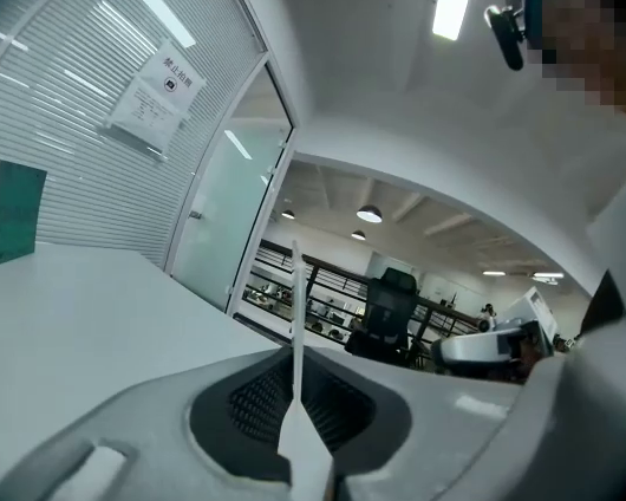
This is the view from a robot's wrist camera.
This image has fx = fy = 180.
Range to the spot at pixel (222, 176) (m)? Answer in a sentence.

From the viewpoint of this photo, the spot at pixel (222, 176) is 1.926 meters away.

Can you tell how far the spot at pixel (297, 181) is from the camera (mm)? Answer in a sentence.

Relative to the camera, the spot at pixel (297, 181) sits at a depth of 5486 millimeters.

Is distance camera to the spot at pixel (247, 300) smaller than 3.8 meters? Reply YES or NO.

YES

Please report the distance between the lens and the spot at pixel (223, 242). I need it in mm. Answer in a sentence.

The spot at pixel (223, 242) lies at roughly 1882 millimeters from the camera.

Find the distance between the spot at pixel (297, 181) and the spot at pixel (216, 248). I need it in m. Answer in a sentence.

distance from the spot at pixel (297, 181) to the spot at pixel (216, 248) is roughly 4.253 meters

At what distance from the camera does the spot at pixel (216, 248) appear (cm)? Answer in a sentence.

The spot at pixel (216, 248) lies at roughly 188.6 centimeters from the camera.

